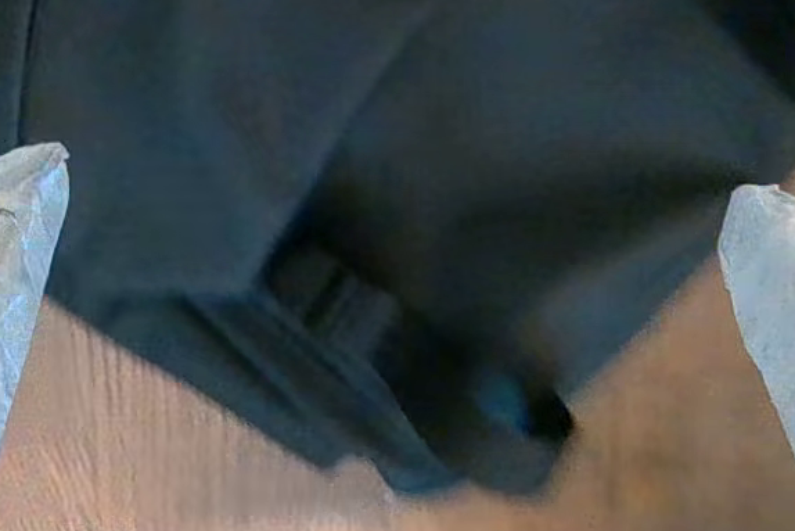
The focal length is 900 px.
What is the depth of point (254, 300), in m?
0.337
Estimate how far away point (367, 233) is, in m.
0.328
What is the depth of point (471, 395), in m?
0.325
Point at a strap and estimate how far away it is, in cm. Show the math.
Location: (489, 419)
Edge pixels: (265, 286), (555, 462)
Size in pixels = sqrt((555 - 265)^2 + (462 - 286)^2) = 339 px
True size ≈ 12.3 cm
Depth = focal length * true size / size in pixels = 900 * 12.3 / 339 = 32.7 cm
